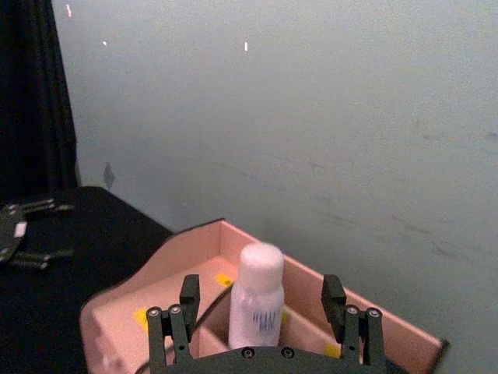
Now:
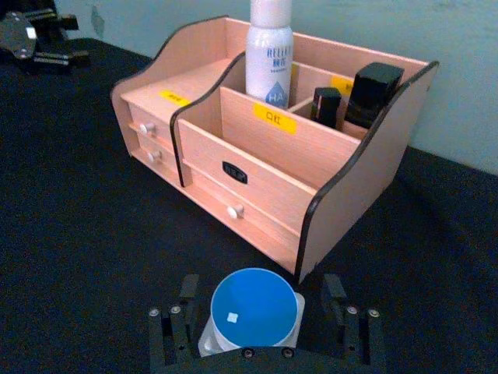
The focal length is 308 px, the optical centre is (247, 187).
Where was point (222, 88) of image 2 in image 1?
[202, 332]
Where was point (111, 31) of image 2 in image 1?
[119, 185]
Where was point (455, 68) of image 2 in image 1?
[464, 316]
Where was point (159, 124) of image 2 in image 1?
[124, 362]
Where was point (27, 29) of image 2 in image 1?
[18, 225]
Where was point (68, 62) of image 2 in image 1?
[46, 264]
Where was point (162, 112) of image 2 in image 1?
[130, 350]
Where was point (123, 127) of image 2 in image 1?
[88, 342]
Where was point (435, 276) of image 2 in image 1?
out of view
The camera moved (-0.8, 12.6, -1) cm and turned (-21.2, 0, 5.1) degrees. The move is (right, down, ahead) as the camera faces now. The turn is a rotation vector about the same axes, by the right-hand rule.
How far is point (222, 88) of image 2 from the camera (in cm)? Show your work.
In image 1: (202, 332)
Lens distortion: small
With the camera's turn undone = (202, 332) rotated by (21.2, 0, -5.1) degrees = (213, 212)
Shift in y = 212 - 88 = 124 px
Pixels from centre = 212 - 187 = 25 px
Depth = (focal length × move down - pixels from centre × move ahead) / shift = (308 × 12.6 - 25 × (-1)) / 124 = (3880.8 - (-25)) / 124 = 3905.8 / 124 = 31.5 cm
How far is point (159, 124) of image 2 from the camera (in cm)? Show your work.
In image 1: (124, 362)
Lens distortion: small
With the camera's turn undone = (124, 362) rotated by (21.2, 0, -5.1) degrees = (149, 241)
Shift in y = 241 - 124 = 117 px
Pixels from centre = 241 - 187 = 54 px
Depth = (focal length × move down - pixels from centre × move ahead) / shift = (308 × 12.6 - 54 × (-1)) / 117 = (3880.8 - (-54)) / 117 = 3934.8 / 117 = 33.6 cm
